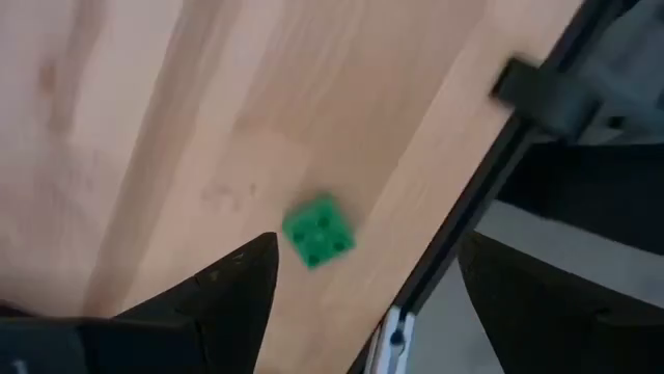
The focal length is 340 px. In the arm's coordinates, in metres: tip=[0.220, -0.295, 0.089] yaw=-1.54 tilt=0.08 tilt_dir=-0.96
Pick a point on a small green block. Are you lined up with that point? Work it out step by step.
Small green block: at (319, 231)
Where the gripper would land: (341, 172)
Error right in the picture ≈ -0.014 m
Error up in the picture ≈ -0.030 m
Picture right, in the arm's axes = (cos(yaw), sin(yaw)) = (cos(-1.54), sin(-1.54)) = (0.031, -1.000)
Picture up, in the arm's axes = (-sin(yaw), cos(yaw)) = (1.000, 0.031)
Move = error right × picture right + error up × picture up = -0.014 × (0.031, -1.000) + (-0.030) × (1.000, 0.031) = (-0.030, 0.013) m
Target = tip + move = (0.220, -0.295) + (-0.030, 0.013) = (0.190, -0.282) m
Distance to move = √((-0.030)² + 0.013²) = 0.033 m
Lined up (within 0.02 m)? 0.033 ≥ 0.02, so no
